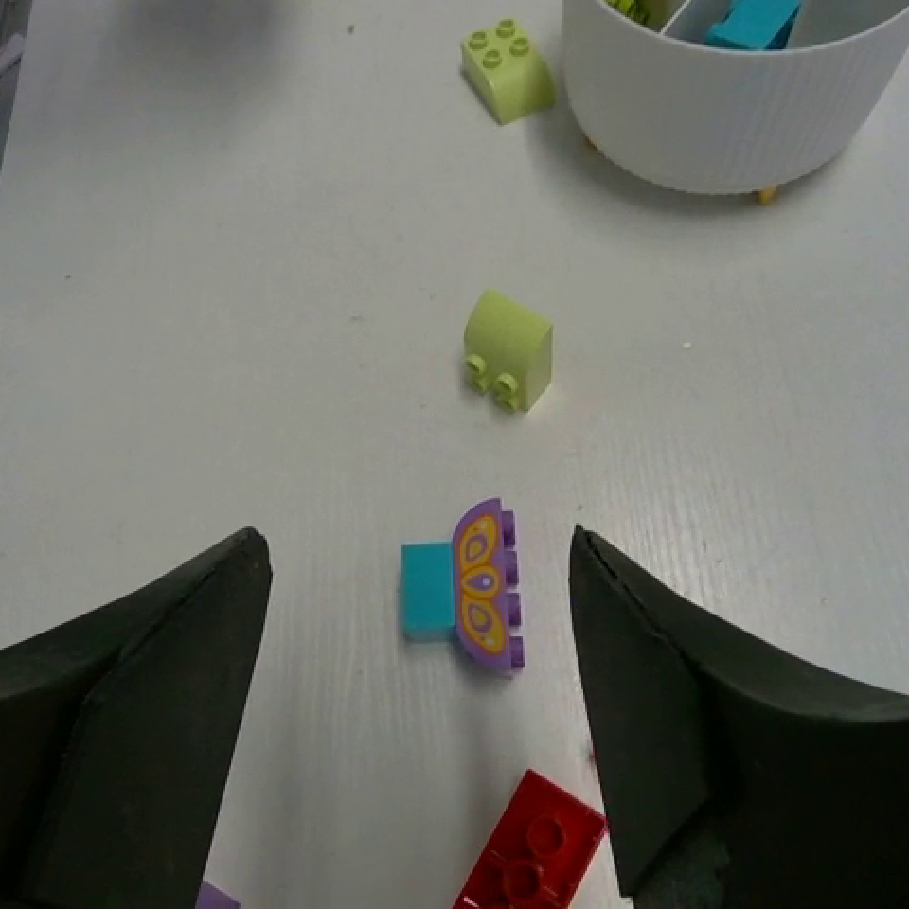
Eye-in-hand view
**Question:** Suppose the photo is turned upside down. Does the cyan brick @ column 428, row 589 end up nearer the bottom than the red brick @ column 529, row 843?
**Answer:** yes

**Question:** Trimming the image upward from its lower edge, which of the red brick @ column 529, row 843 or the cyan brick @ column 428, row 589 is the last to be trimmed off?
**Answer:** the cyan brick

